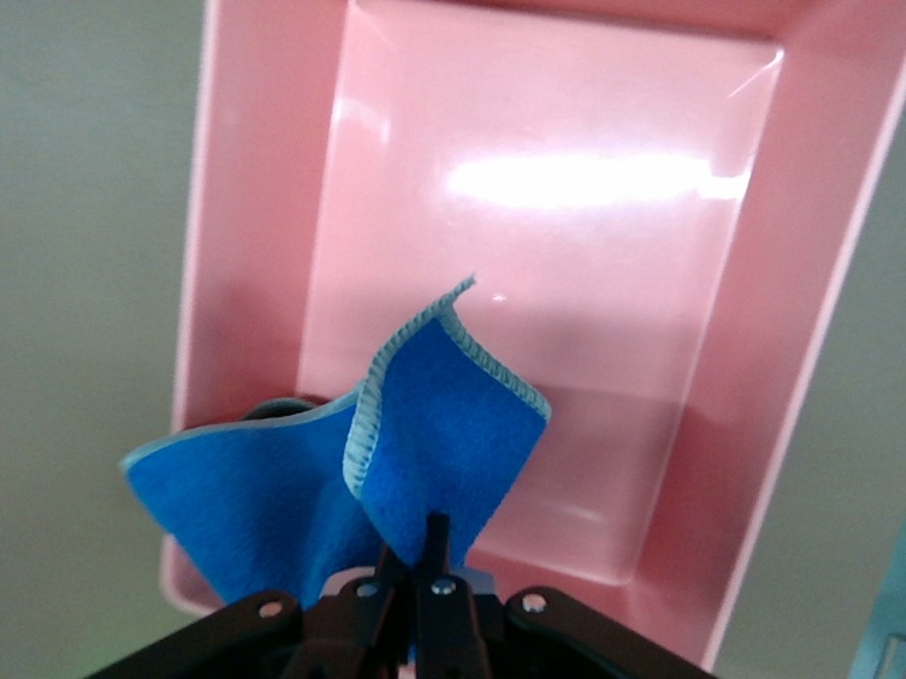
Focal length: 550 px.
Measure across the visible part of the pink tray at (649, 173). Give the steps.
Physical span ≈ 24.0 cm
Edge pixels: (185, 280), (823, 334)
Span in the image = √((823 − 185)² + (334 − 280)²) = 640 px
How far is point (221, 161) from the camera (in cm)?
22.6
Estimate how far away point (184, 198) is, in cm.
32.5
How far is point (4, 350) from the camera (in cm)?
37.2
